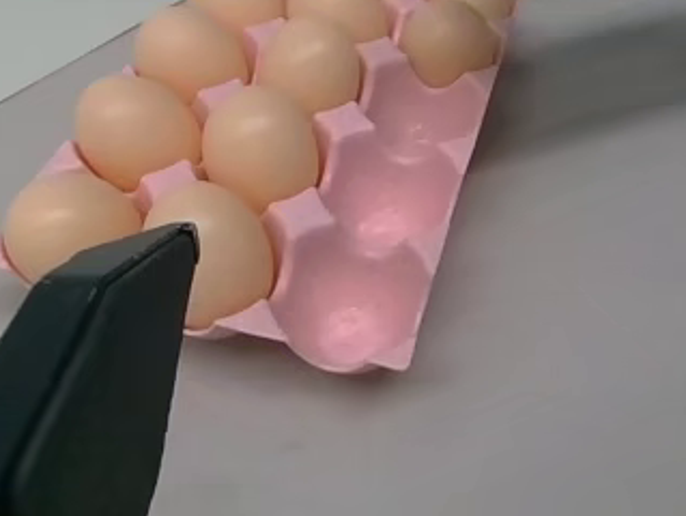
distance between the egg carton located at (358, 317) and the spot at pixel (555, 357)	0.064 m.
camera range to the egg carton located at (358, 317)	0.264 m.
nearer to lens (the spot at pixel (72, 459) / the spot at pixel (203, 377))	The spot at pixel (72, 459).
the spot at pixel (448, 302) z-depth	0.286 m.
